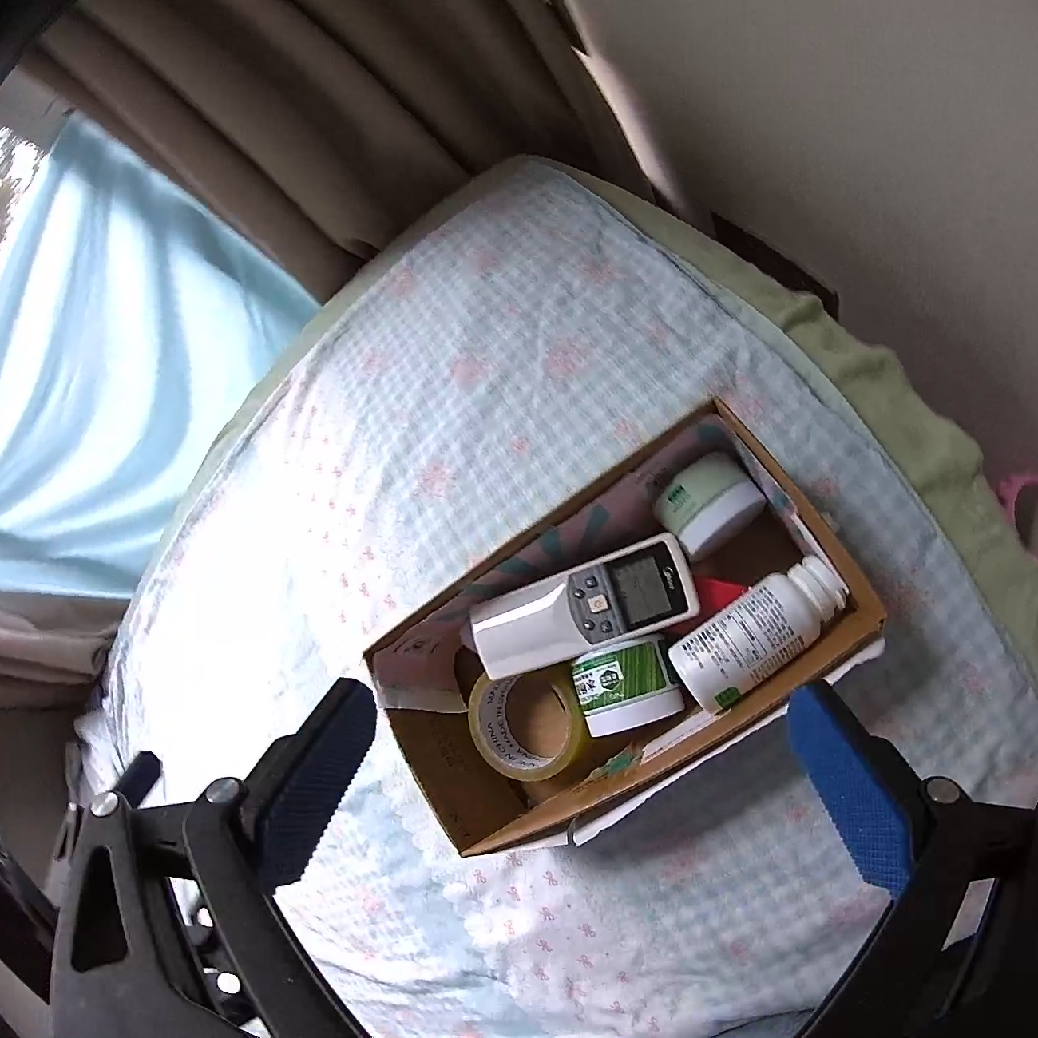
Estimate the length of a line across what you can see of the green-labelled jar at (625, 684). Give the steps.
Real size: about 5.2 cm
Endpoints: (613, 650), (640, 726)
Apparent size = sqrt((640 - 613)^2 + (726 - 650)^2) = 81 px
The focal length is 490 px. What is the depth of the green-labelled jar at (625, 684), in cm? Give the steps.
Depth = focal length * real size / apparent size = 490 * 5.2 / 81 = 31.5 cm
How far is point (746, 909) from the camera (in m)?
0.285
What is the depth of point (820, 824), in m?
0.282
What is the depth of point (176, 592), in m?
0.648
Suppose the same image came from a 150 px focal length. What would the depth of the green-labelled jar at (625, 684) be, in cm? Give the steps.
Depth = focal length * real size / apparent size = 150 * 5.2 / 81 = 9.6 cm
